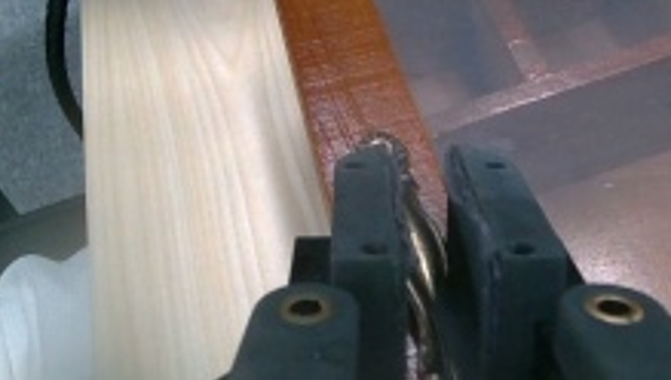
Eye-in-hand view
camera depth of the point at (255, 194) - 251mm
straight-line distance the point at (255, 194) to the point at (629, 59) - 137mm
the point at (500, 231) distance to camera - 83mm
